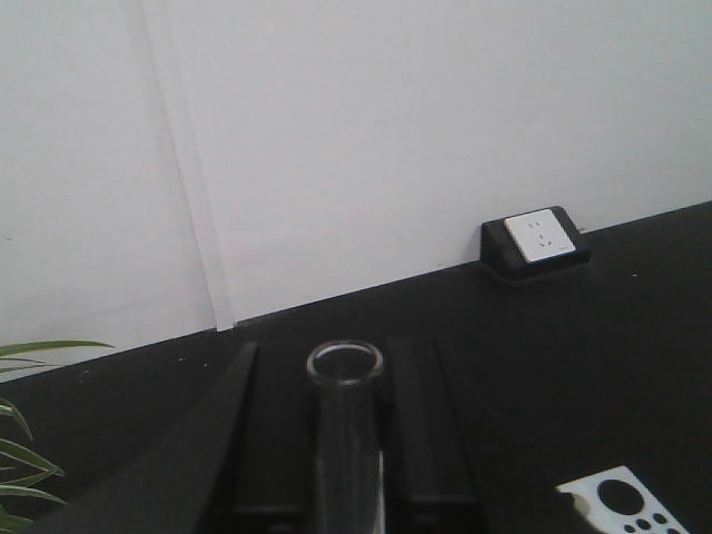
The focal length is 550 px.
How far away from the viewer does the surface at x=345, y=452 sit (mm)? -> 105mm
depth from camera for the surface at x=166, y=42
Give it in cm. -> 64.2cm
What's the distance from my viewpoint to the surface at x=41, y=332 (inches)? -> 28.5in
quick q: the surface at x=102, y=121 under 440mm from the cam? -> no
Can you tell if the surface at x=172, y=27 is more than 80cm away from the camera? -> no
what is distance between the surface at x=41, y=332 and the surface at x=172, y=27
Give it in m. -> 0.425m
